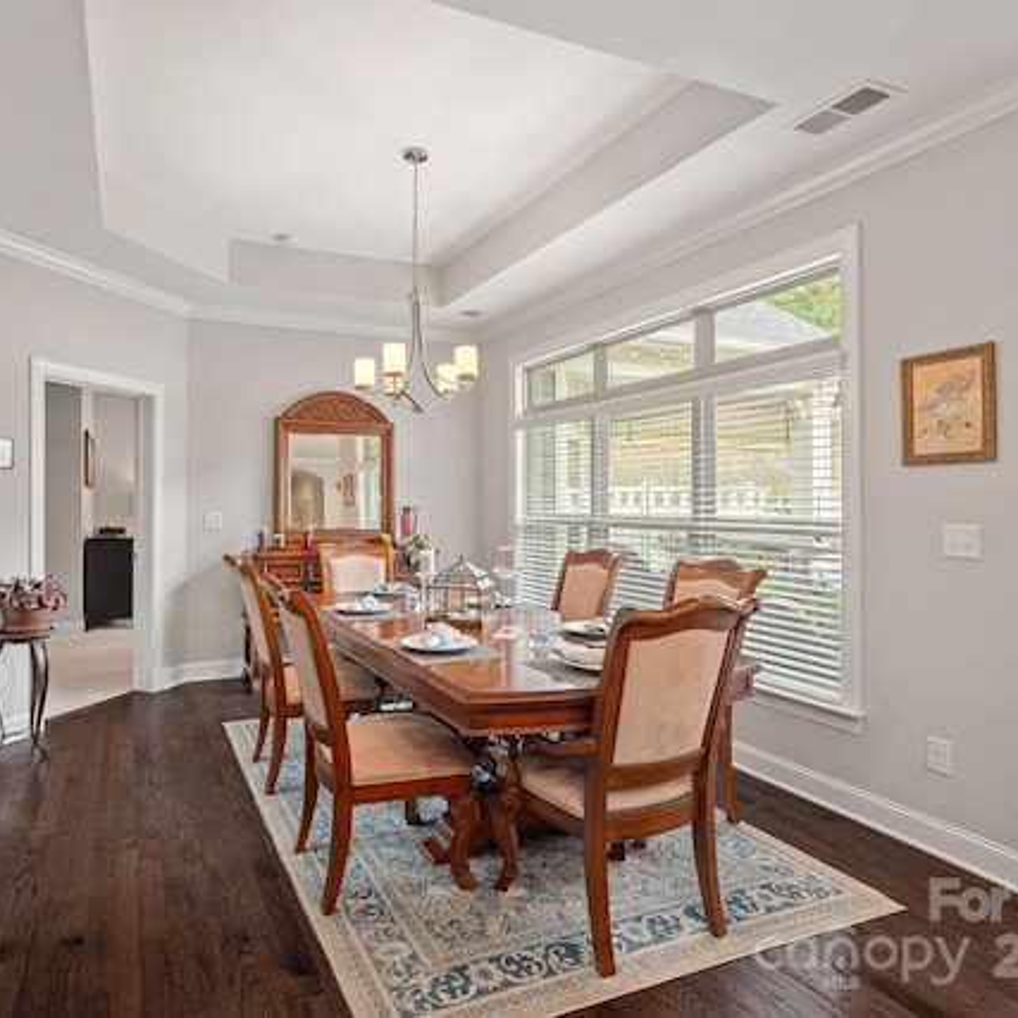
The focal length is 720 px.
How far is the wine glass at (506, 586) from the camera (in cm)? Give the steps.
Endpoints: (507, 545), (508, 639)
Real size: about 38.0 cm
Apparent size = sqrt((508 - 507)^2 + (639 - 545)^2) = 94 px
Distance = focal length * real size / apparent size = 720 * 38.0 / 94 = 291.1 cm
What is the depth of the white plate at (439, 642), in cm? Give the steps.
Endpoints: (401, 645), (478, 643)
Real size: about 26.2 cm
Apparent size = sqrt((478 - 401)^2 + (645 - 643)^2) = 77 px
Distance = focal length * real size / apparent size = 720 * 26.2 / 77 = 245.0 cm
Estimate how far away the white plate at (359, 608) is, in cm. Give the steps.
Endpoints: (334, 608), (388, 606)
Real size: about 24.5 cm
Apparent size = sqrt((388 - 334)^2 + (608 - 606)^2) = 54 px
Distance = focal length * real size / apparent size = 720 * 24.5 / 54 = 326.7 cm
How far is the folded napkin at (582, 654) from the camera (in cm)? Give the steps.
Endpoints: (554, 650), (603, 659)
Real size: about 16.3 cm
Apparent size = sqrt((603 - 554)^2 + (659 - 650)^2) = 50 px
Distance = focal length * real size / apparent size = 720 * 16.3 / 50 = 234.7 cm
